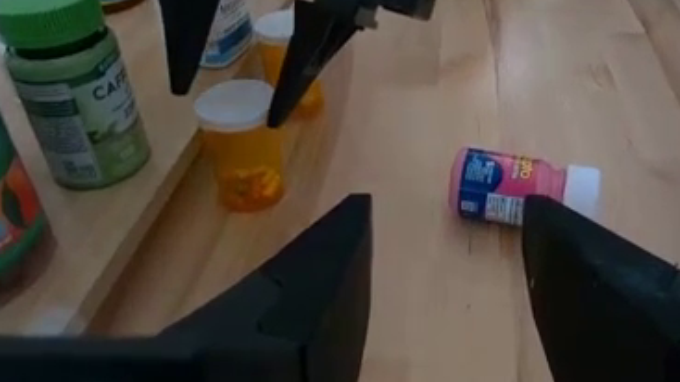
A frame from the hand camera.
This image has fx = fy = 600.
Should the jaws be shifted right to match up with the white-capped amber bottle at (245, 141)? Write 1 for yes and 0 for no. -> 0
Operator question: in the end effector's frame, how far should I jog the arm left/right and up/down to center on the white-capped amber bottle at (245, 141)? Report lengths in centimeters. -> 9 left, 6 down
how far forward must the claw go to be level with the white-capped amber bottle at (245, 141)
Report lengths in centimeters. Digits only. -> 20
